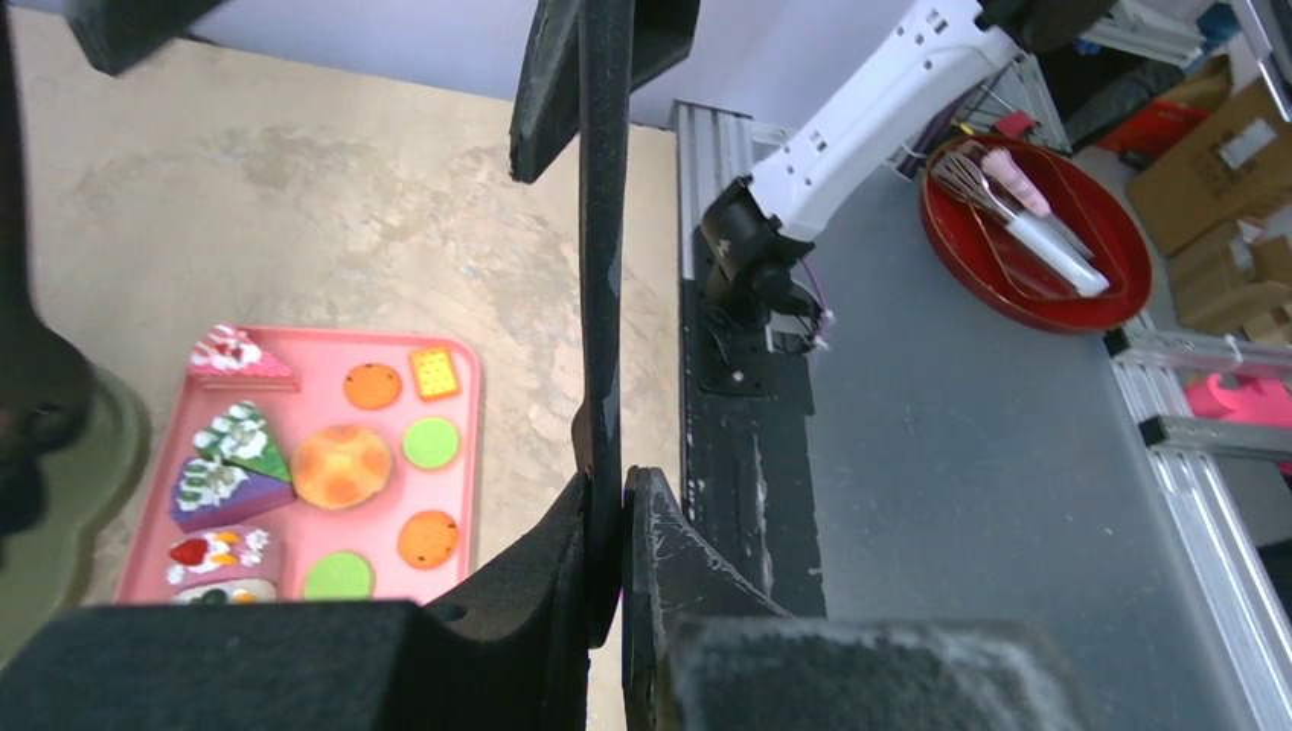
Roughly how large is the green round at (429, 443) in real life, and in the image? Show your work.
Physical size ~ 4.3 cm
Opposite edges: (402, 443), (459, 443)
Apparent size = 459 - 402 = 57 px
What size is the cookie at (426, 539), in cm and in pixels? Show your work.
Physical size ~ 4.3 cm
Opposite edges: (398, 539), (457, 539)
Apparent size = 457 - 398 = 59 px
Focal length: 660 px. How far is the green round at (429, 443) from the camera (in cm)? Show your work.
Depth = focal length * physical size / apparent size = 660 * 4.3 / 57 = 49.8 cm
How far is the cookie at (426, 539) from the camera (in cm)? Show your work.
Depth = focal length * physical size / apparent size = 660 * 4.3 / 59 = 48.1 cm
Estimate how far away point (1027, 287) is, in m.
0.76
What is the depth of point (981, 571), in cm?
57.9
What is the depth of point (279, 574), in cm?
44.7
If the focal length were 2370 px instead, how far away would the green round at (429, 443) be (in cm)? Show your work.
Depth = focal length * physical size / apparent size = 2370 * 4.3 / 57 = 178.8 cm
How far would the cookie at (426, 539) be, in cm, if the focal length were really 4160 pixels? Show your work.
Depth = focal length * physical size / apparent size = 4160 * 4.3 / 59 = 303.2 cm
